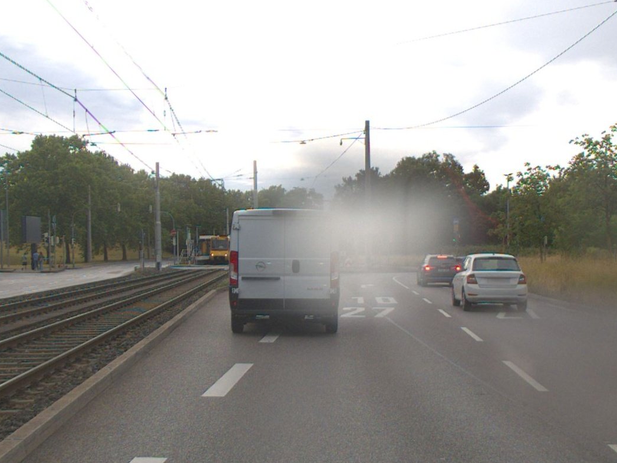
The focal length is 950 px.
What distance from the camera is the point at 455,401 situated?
9.14 meters

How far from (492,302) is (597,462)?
18914 millimetres

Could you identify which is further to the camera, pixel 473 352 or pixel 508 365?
pixel 473 352

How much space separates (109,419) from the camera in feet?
27.3

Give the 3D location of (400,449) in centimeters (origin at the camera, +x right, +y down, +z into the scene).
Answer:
(68, 154, 700)

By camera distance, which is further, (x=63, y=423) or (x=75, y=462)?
(x=63, y=423)

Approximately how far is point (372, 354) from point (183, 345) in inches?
116

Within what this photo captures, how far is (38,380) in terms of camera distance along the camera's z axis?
1111cm

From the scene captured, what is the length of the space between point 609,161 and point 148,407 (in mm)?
34291

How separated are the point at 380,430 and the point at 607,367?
5.29m

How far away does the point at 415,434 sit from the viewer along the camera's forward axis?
7.51 meters

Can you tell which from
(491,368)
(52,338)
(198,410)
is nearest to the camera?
(198,410)

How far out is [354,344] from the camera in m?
14.5

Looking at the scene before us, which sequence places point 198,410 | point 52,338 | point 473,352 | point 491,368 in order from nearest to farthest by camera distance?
point 198,410, point 491,368, point 473,352, point 52,338

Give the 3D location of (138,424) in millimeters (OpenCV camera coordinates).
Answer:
(-1437, 1549, 7982)

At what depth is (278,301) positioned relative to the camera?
54.4 feet

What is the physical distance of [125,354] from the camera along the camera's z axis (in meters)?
11.8

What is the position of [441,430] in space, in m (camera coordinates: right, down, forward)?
(1.09, 1.55, 7.77)

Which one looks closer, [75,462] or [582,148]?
[75,462]

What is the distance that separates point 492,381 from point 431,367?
1381 mm

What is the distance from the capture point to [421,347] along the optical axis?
13.9 metres

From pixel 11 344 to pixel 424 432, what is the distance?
9.96 m

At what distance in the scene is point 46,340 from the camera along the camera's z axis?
16538mm
